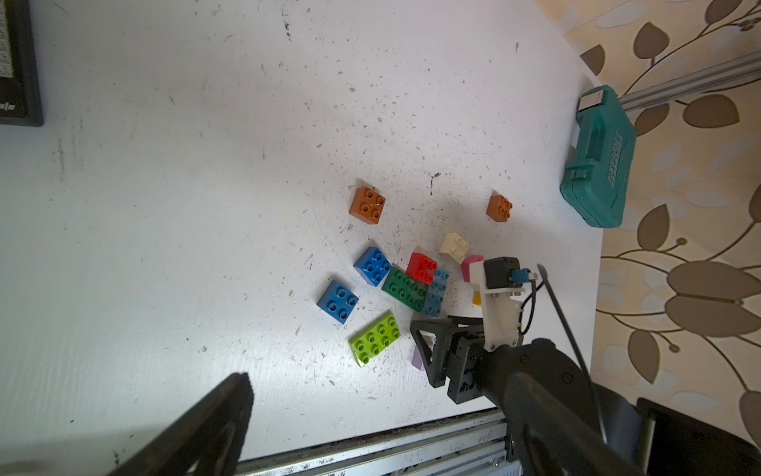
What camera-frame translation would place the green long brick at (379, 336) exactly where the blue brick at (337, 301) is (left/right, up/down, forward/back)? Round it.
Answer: Left: 0.05 m, up: 0.05 m, back: 0.04 m.
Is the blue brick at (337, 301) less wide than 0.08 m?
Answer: Yes.
